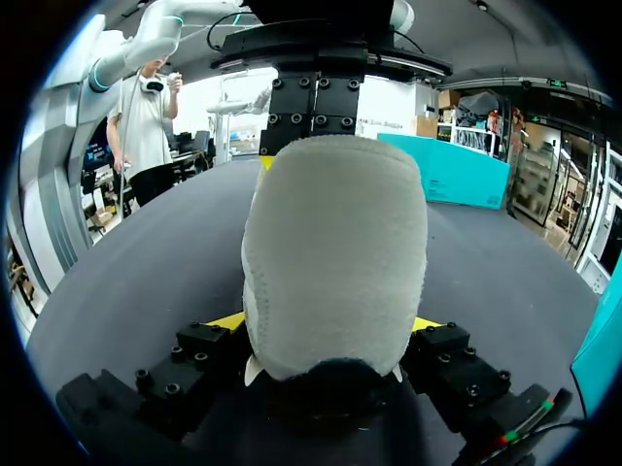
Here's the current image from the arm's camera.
Query: Which one is deeper in the image, the spot at pixel (x=469, y=326) or the spot at pixel (x=400, y=104)?
Result: The spot at pixel (x=400, y=104)
Query: Depth check: is the spot at pixel (x=483, y=184) in front of the spot at pixel (x=209, y=81) from the camera's point of view? Answer yes or no.
Result: Yes
Query: Which is closest to the camera between the spot at pixel (x=471, y=341) and the spot at pixel (x=448, y=271)?
Result: The spot at pixel (x=471, y=341)
Query: So how far is the spot at pixel (x=209, y=81) from the spot at pixel (x=448, y=271)? No need to be exact.
Result: Approx. 5281mm
Query: How far back from the lens is the spot at pixel (x=232, y=278)? No need to be exact.
Result: Approx. 173mm
Query: Distance from the spot at pixel (x=469, y=326) to the spot at pixel (x=232, y=278)? No need to be exact.
Result: Approx. 214mm
